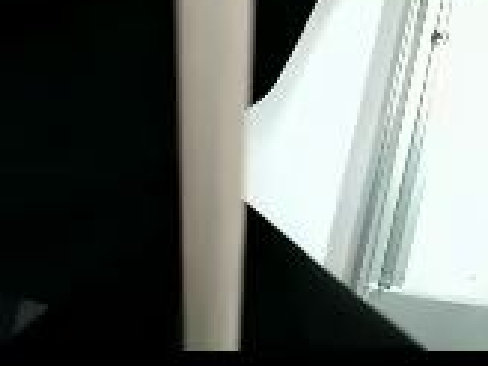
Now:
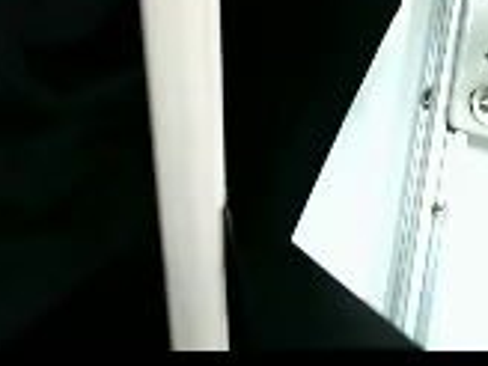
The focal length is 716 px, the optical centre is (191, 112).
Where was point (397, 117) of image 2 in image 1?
out of view
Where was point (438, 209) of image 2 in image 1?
[439, 37]
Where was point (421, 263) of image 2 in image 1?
[416, 92]
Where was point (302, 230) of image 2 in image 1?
[298, 53]
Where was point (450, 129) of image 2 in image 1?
out of view
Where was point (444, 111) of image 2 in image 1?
out of view
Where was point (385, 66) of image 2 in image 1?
out of view
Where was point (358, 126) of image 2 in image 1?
out of view
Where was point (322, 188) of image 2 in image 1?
[321, 11]
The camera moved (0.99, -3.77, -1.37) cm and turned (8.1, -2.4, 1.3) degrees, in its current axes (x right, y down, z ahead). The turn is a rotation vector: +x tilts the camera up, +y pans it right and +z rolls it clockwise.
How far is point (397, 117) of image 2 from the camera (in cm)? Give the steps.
Match in image 1: out of view, so can't triangulate
Depth ≈ 35.2 cm
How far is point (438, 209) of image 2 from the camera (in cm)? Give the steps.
Match in image 1: (439, 37)
Lens distortion: small
Corrected for the turn = (439, 37) rotated by (-8.1, 2.4, -1.3) degrees = (471, 132)
Disparity in y = 132 - 209 = -77 px
Pixels from centre = 132 - 112 = 20 px
Depth = (focal length * move down - pixels from centre * move ahead) / disparity = (716 * (-3.77) - 20 * (-1.37)) / (-77) = (-2699.32 - (-27.4)) / (-77) = -2671.92 / (-77) = 34.7 cm
